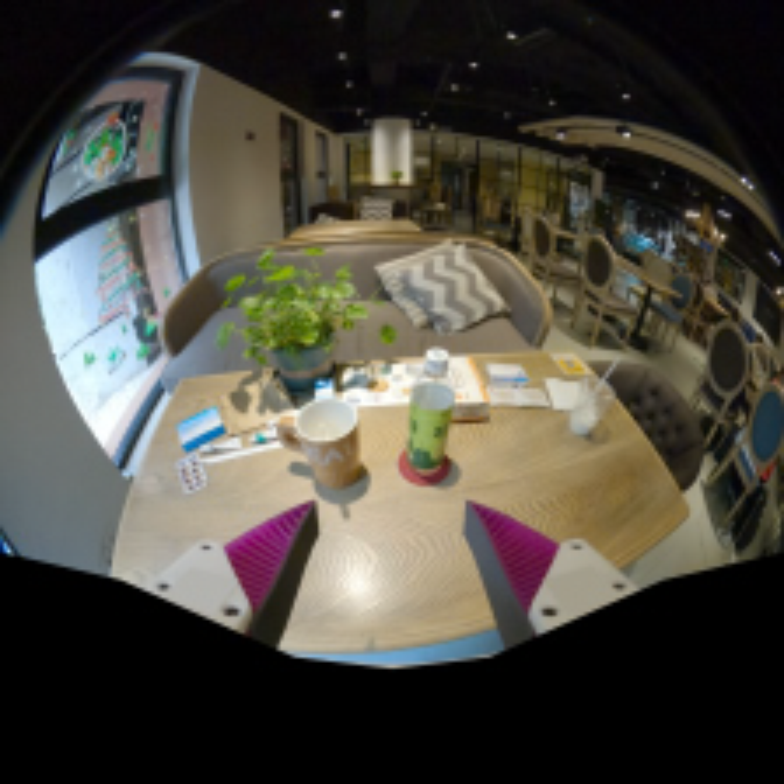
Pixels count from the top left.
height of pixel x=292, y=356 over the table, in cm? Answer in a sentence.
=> Its height is 11 centimeters.
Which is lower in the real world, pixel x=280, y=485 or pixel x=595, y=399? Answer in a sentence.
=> It's pixel x=280, y=485.
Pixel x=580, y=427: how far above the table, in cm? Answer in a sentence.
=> Its height is 2 centimeters.
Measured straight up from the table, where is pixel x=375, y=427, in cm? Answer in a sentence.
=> It's 0 centimeters up.
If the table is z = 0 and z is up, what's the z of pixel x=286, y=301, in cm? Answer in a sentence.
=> It's 22 centimeters up.
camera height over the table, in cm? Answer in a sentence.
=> It's 42 centimeters up.
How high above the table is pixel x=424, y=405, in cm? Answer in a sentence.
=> It's 15 centimeters up.
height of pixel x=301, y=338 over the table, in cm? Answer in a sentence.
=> It's 16 centimeters up.
